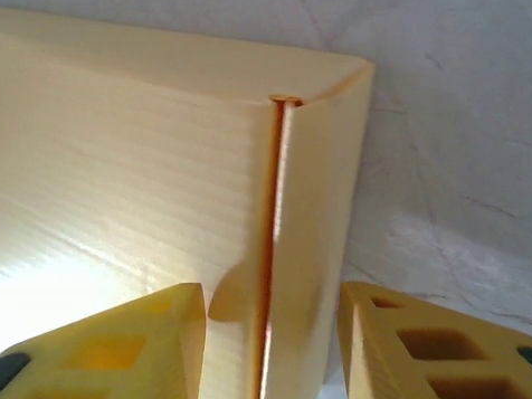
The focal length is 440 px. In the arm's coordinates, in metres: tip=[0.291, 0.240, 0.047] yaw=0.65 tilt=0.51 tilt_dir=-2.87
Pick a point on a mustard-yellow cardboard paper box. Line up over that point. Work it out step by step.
Mustard-yellow cardboard paper box: pixel (145, 161)
Spot straight below the gripper: (270, 306)
Error right in the picture ≈ -0.028 m
Error up in the picture ≈ 0.030 m
Picture right, in the arm's axes = (cos(yaw), sin(yaw)) = (cos(0.65), sin(0.65)) = (0.796, 0.605)
Picture up, in the arm's axes = (-sin(yaw), cos(yaw)) = (-0.605, 0.796)
Move = error right × picture right + error up × picture up = -0.028 × (0.796, 0.605) + 0.030 × (-0.605, 0.796) = (-0.040, 0.007) m
New position = tip + move = (0.291, 0.240) + (-0.040, 0.007) = (0.251, 0.247) m
Length of the move = √((-0.040)² + 0.007²) = 0.041 m
Lined up before the move (within 0.02 m)? 0.041 ≥ 0.02, so no
